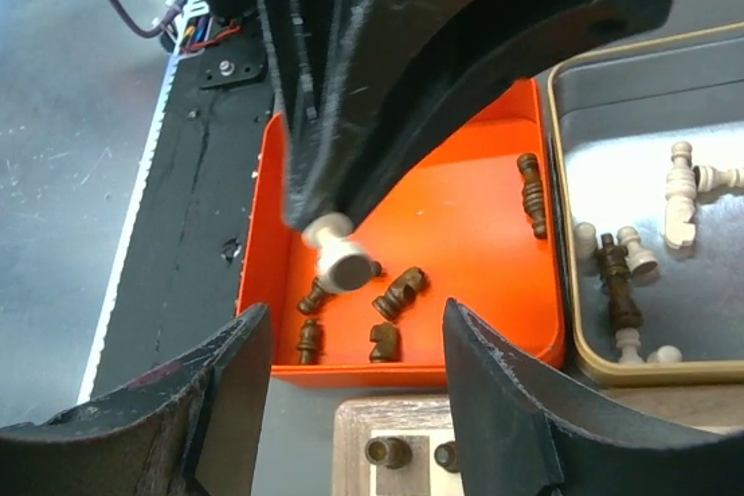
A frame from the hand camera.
Check the distance from my fingertips to the orange tray at (453, 218). Answer: 216 mm
